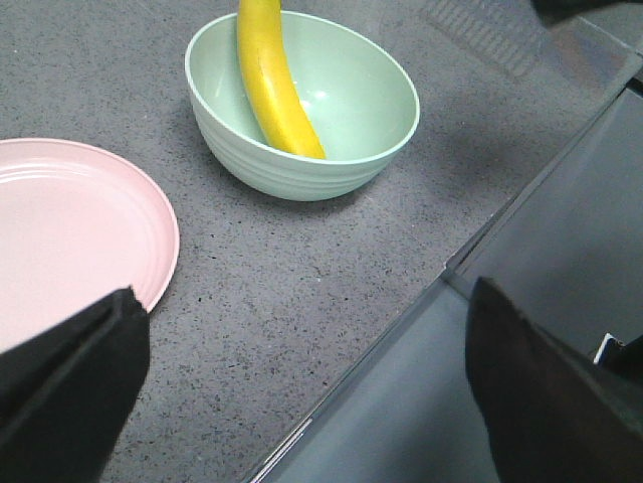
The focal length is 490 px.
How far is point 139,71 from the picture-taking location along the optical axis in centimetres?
51.1

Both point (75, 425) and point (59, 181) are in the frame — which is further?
point (59, 181)

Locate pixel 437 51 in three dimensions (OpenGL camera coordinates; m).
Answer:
(0.159, 0.231, -0.684)

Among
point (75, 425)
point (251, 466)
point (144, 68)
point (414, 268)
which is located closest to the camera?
point (75, 425)

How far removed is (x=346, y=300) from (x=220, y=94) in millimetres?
220

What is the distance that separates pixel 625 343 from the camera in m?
0.60

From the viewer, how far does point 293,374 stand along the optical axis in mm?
347

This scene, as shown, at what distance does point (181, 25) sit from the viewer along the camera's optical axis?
583 mm

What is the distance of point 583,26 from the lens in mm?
851

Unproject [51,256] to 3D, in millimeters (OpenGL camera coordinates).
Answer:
(-195, -27, -358)

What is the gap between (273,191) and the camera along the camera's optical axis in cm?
39.9

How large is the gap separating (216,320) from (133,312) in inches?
10.85

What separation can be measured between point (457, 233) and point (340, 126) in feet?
0.51

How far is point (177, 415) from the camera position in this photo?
0.31m

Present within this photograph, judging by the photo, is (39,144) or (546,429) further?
(39,144)

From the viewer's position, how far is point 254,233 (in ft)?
1.36

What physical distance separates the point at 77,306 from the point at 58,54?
29.2 cm

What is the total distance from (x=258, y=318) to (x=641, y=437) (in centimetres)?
32.1

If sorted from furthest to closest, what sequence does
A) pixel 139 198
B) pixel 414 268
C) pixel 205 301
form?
pixel 414 268 → pixel 139 198 → pixel 205 301

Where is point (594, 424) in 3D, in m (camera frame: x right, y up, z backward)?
(0.039, -0.029, -0.070)

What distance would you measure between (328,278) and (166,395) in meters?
0.15

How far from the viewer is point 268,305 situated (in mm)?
376

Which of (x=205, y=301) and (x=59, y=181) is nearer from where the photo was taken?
(x=205, y=301)
